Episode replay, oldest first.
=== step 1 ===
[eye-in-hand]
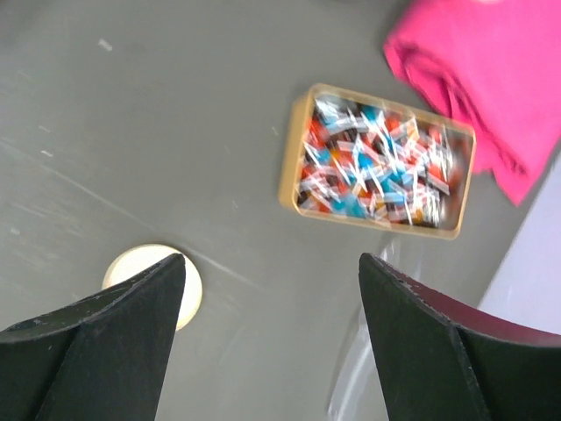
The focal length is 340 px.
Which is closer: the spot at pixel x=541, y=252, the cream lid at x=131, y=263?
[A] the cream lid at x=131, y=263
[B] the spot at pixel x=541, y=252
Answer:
[A]
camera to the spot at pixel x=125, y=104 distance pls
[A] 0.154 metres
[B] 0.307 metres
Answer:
[B]
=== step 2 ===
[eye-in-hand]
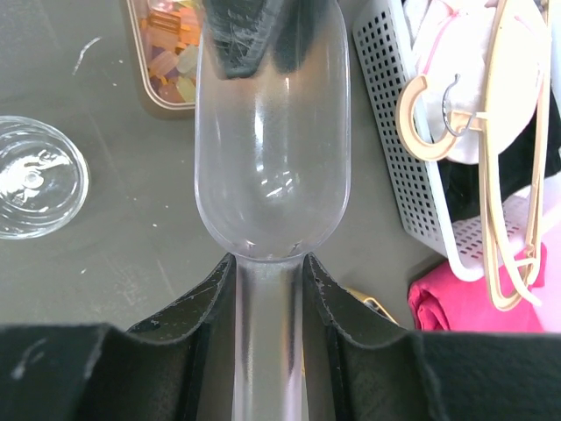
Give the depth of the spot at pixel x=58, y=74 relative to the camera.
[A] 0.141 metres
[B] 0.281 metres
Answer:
[B]
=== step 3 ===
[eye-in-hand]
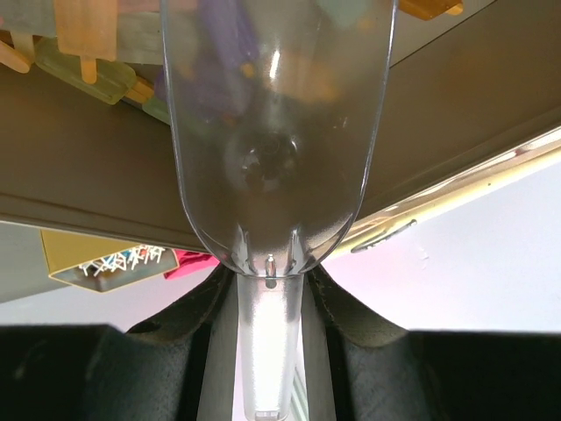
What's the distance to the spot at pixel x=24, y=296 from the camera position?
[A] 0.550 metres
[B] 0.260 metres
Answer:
[A]
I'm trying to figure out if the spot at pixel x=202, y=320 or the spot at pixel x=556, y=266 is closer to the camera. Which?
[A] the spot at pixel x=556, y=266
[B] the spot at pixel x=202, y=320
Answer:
[B]
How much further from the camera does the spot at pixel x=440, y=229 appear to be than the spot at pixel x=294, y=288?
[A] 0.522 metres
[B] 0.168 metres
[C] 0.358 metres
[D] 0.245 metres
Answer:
[C]
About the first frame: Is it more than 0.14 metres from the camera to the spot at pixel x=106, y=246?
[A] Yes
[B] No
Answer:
[A]
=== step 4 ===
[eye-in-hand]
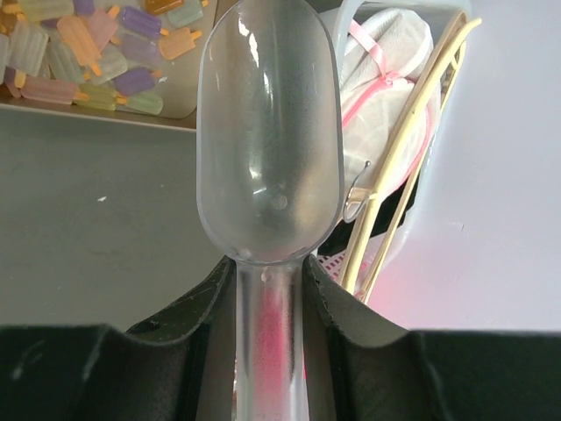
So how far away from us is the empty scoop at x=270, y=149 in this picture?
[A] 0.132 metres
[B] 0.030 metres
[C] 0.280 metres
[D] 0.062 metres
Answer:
[A]
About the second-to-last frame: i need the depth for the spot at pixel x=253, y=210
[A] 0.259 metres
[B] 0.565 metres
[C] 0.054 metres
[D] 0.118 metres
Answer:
[D]
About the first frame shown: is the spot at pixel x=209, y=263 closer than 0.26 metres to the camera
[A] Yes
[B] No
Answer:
[B]
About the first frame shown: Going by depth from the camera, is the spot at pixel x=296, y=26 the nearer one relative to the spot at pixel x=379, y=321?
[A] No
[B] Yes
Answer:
[A]
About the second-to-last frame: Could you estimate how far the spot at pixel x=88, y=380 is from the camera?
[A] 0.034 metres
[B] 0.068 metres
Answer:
[A]
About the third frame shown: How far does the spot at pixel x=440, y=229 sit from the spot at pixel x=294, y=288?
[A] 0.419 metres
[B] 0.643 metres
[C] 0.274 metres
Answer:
[A]
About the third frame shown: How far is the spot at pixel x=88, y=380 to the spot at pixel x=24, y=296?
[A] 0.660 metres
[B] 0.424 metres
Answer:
[A]
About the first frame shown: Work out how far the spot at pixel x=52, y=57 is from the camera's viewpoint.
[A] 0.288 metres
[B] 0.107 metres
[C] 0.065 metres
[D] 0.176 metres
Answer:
[A]
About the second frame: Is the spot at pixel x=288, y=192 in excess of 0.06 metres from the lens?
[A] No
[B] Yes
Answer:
[B]
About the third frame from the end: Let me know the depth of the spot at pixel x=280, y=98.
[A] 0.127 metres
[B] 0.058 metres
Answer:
[A]
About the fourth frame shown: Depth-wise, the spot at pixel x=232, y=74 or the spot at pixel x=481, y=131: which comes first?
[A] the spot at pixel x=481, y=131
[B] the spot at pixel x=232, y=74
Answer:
[B]
